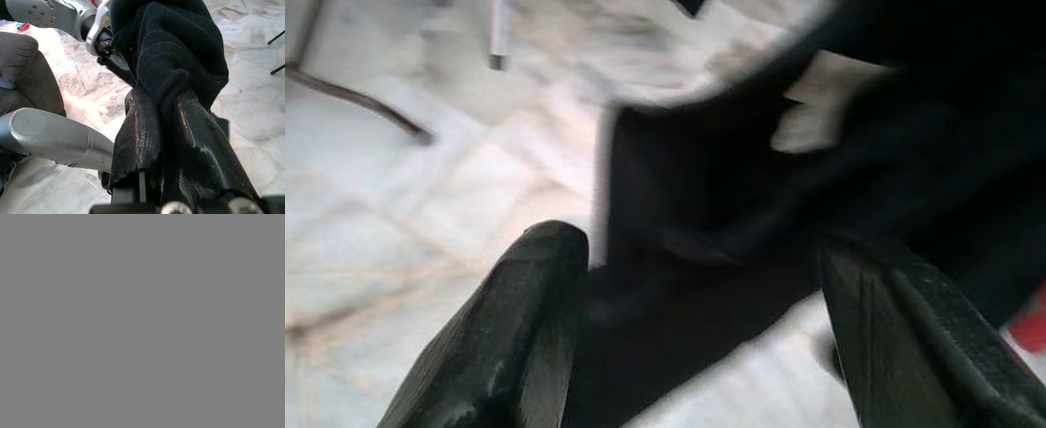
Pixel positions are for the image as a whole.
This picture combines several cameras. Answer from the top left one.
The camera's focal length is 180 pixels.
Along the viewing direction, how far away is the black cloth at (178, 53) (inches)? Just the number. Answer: 3.3
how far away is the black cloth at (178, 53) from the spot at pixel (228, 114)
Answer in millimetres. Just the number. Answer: 1055
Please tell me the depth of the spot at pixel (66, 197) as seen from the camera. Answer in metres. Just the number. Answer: 0.847
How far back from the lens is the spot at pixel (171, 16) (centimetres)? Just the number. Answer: 9.3
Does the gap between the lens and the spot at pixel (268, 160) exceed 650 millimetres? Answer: yes
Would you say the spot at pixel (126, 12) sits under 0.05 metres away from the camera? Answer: no
